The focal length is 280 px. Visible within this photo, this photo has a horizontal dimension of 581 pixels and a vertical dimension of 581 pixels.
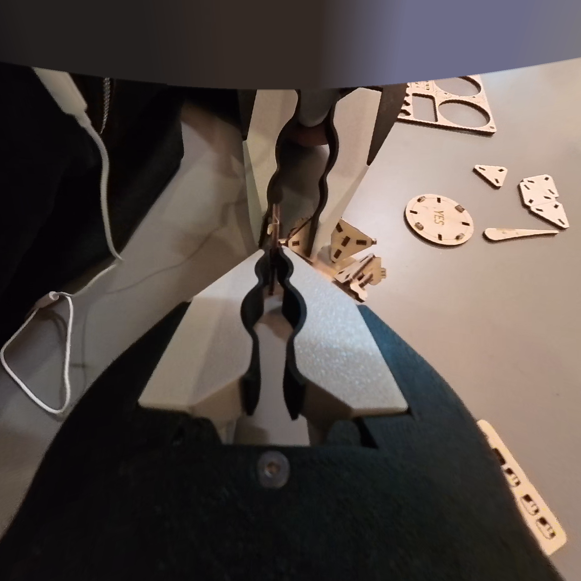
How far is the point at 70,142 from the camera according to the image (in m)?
0.145

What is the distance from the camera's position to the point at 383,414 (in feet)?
0.218

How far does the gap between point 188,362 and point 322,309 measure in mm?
44

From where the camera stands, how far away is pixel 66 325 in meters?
0.167

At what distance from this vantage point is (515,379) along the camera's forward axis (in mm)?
180

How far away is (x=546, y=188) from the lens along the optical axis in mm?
258

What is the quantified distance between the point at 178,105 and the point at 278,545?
306mm

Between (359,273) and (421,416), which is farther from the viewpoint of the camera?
(359,273)

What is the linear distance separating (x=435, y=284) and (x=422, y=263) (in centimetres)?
1.8

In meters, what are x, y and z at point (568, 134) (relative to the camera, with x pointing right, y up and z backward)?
(0.291, 0.166, -0.304)

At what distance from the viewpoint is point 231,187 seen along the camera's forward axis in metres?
0.232

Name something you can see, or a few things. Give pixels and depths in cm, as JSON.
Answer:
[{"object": "small triangle", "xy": [490, 174], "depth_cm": 26.0}, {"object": "sheet", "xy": [448, 109], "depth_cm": 31.1}]

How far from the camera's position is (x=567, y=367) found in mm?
186

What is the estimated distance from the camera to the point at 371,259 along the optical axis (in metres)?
0.168

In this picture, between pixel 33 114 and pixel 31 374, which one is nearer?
pixel 33 114

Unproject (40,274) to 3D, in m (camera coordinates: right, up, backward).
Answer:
(-0.154, 0.010, -0.165)

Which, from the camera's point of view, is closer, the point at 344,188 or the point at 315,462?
the point at 315,462

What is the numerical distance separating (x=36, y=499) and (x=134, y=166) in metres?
0.219
